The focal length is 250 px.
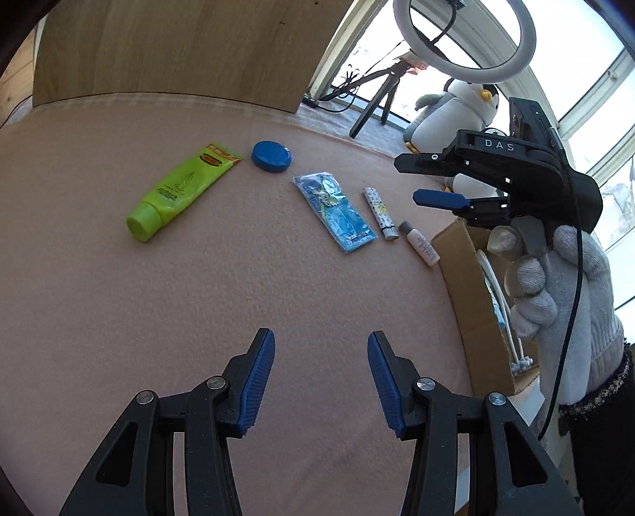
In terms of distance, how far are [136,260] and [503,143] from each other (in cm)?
28.5

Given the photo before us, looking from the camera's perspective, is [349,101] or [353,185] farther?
[349,101]

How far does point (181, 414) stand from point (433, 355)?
0.877ft

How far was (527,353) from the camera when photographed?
0.974 feet

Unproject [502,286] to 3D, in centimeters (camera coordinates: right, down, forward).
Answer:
(34.2, 4.9, 37.1)

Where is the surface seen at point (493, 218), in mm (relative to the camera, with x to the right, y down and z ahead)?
(171, -41, 199)

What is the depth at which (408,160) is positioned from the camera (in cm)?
18.9

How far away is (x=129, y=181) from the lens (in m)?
0.20

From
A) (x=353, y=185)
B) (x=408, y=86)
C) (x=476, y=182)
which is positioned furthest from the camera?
(x=408, y=86)

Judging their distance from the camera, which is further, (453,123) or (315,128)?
(453,123)

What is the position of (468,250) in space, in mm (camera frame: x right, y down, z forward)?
(201, -12, 290)

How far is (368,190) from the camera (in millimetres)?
334

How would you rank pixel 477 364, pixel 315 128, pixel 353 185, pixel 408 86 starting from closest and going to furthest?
pixel 477 364 < pixel 353 185 < pixel 315 128 < pixel 408 86

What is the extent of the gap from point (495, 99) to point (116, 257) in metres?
0.73

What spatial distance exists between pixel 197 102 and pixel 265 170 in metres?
0.19

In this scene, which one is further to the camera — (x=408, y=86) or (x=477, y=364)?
(x=408, y=86)

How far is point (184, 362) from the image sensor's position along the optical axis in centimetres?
14.9

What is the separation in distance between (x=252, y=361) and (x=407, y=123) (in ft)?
2.35

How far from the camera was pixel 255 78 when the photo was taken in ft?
1.05

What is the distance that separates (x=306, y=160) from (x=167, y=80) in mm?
275

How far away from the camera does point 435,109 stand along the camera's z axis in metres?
0.47

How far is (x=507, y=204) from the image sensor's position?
176 millimetres

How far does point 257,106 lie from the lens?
14.03 inches
